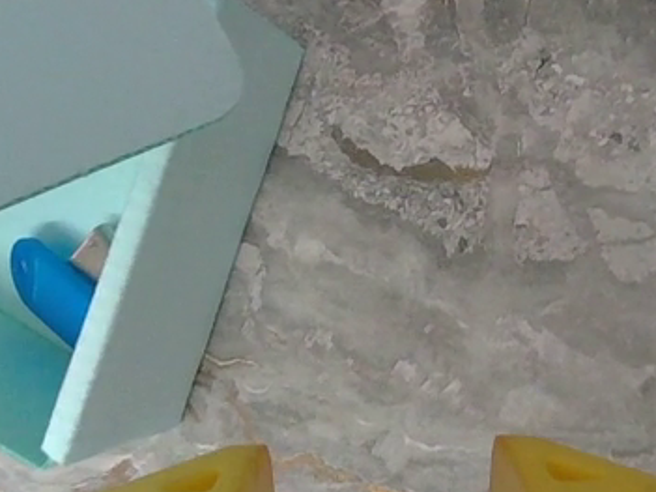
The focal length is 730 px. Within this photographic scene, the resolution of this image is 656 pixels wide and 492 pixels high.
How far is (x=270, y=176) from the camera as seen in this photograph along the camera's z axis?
0.600ft

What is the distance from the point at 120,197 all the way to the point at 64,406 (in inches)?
2.67

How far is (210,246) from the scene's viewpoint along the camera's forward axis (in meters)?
0.173

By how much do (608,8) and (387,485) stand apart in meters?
0.113

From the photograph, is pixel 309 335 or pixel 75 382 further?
pixel 309 335

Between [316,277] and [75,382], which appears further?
[316,277]

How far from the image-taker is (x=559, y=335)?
0.147 meters

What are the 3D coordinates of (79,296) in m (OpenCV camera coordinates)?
(-0.066, 0.013, 0.199)

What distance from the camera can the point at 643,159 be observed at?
140 mm

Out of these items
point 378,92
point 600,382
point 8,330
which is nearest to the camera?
point 600,382

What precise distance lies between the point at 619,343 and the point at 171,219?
0.094 meters

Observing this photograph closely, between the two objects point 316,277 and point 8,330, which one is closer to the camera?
point 316,277

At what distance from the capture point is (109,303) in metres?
0.151

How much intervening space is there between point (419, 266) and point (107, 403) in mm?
73

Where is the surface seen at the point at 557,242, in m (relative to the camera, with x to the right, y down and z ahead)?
(0.047, -0.001, 0.148)

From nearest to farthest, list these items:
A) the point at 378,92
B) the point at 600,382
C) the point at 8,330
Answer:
the point at 600,382 < the point at 378,92 < the point at 8,330

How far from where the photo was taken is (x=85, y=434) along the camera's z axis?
0.157m

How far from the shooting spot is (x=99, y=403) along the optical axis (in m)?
0.157

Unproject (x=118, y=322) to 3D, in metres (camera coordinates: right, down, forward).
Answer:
(-0.042, 0.015, 0.153)

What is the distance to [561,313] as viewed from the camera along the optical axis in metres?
0.147

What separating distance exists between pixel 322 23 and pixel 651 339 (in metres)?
0.105

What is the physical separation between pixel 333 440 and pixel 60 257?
9.6 centimetres

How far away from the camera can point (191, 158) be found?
15.3cm
